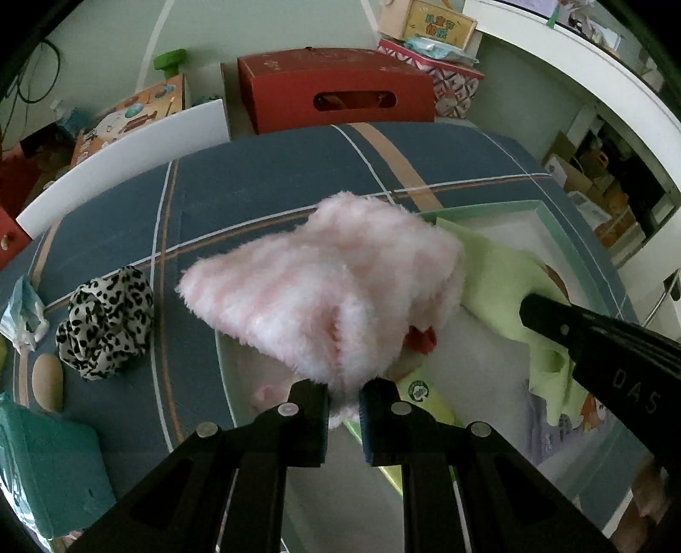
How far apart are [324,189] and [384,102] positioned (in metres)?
0.292

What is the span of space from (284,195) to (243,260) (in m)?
0.116

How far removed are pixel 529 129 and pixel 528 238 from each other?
1.219m

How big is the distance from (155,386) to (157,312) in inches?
1.97

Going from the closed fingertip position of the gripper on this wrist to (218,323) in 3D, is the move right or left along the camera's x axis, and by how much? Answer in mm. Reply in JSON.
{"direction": "left", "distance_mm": 49}

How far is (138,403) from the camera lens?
117mm

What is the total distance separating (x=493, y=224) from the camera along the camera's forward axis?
0.654 feet

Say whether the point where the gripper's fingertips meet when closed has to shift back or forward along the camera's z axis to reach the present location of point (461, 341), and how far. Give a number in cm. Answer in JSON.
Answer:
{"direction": "forward", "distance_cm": 1.9}

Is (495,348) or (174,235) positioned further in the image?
(174,235)

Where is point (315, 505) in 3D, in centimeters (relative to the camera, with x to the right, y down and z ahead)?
(-1.3, 11.3, 10.4)

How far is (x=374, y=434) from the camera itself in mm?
69

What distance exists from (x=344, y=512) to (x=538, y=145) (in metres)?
1.655

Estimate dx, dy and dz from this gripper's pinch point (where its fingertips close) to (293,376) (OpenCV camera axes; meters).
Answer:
(-0.025, 0.010, 0.004)

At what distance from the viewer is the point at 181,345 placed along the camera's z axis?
0.455 feet

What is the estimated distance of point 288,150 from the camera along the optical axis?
9.30 inches

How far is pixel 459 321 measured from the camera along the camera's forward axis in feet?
0.509

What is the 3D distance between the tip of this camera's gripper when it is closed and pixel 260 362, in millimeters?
44

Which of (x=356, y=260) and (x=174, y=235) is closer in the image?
(x=356, y=260)

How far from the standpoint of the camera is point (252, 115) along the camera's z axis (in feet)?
1.067

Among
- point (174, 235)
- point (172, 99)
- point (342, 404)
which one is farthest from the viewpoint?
point (172, 99)

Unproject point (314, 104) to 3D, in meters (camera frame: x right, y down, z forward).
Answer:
(-0.037, -0.285, 0.320)

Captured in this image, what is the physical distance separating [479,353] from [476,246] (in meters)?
0.067

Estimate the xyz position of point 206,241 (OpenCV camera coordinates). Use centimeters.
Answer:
(-9.9, -3.8, 17.5)

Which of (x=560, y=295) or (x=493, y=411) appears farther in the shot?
(x=493, y=411)

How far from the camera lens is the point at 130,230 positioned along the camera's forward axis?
0.578 feet

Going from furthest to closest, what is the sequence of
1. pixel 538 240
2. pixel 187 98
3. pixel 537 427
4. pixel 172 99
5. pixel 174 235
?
pixel 187 98 > pixel 172 99 > pixel 538 240 > pixel 174 235 > pixel 537 427

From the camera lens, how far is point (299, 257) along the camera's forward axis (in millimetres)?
94
